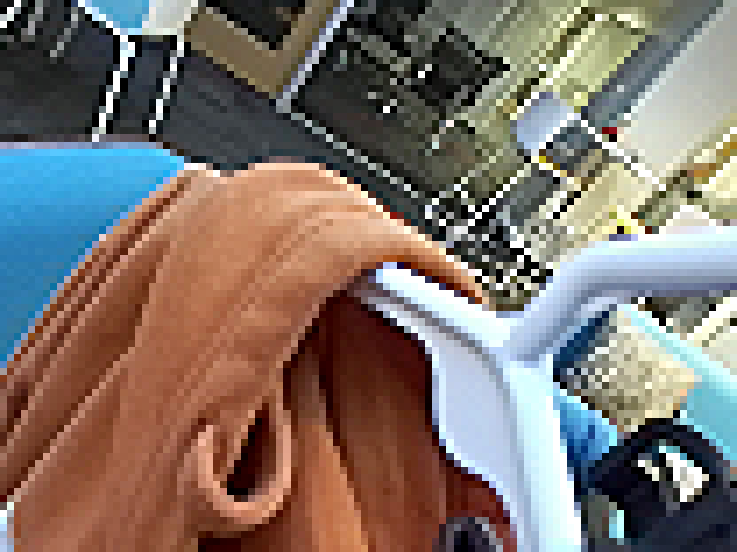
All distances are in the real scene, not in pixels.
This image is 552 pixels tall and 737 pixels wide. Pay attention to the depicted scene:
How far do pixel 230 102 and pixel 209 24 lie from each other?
1.714 feet

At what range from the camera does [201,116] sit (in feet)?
9.232

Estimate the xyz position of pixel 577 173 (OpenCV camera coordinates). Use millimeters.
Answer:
(1101, -542, 3328)

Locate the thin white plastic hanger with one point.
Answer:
(499,364)

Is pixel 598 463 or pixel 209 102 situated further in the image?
pixel 209 102

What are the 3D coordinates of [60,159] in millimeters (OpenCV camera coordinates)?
(-360, -137, 743)

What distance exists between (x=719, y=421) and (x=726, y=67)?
222.8 cm

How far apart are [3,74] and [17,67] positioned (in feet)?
0.326

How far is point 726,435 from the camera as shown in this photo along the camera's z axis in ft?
6.153

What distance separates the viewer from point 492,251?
11.599 ft

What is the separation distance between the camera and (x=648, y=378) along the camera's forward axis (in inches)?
68.33

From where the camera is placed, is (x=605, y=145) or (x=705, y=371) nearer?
(x=705, y=371)

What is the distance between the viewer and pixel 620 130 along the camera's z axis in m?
3.292

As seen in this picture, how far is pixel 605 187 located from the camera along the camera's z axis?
3346mm

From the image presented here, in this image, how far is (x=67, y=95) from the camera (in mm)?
2278

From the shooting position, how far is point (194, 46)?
335.7 cm

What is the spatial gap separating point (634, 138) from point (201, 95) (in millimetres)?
2273

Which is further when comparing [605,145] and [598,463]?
[605,145]
